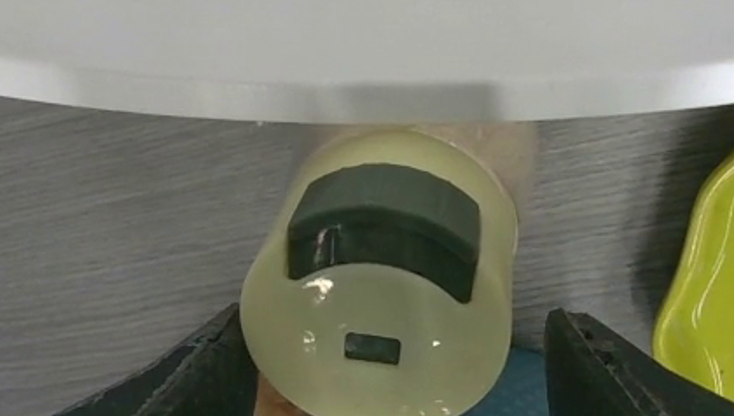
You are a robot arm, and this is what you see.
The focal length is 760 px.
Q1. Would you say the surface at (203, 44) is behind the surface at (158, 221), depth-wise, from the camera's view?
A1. no

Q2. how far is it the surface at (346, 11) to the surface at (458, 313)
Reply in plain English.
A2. Somewhere around 7.2 cm.

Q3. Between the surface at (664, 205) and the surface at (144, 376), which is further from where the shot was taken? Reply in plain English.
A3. Farther: the surface at (664, 205)

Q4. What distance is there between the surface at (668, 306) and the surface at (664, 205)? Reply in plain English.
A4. The distance is about 3.2 cm.

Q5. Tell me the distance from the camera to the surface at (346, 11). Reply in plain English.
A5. 16.0 cm.

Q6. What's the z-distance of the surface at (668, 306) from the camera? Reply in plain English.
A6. Roughly 21.0 cm.

